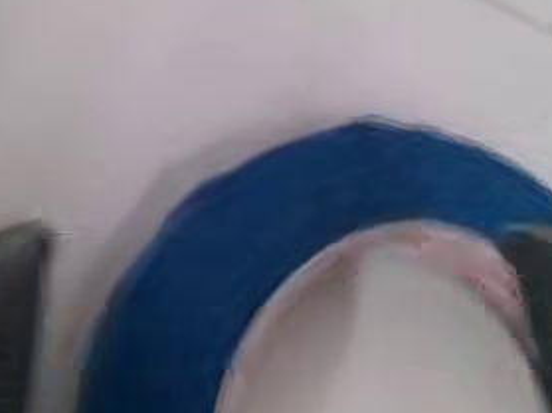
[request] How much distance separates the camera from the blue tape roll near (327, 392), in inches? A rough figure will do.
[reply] roughly 4 in
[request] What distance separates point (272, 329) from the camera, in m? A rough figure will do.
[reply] roughly 0.11 m
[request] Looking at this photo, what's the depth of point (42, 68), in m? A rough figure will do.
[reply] roughly 0.11 m
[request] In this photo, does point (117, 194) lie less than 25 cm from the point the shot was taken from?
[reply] yes
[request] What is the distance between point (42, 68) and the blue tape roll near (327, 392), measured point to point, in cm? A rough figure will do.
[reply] roughly 6 cm
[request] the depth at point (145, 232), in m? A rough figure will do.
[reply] roughly 0.11 m
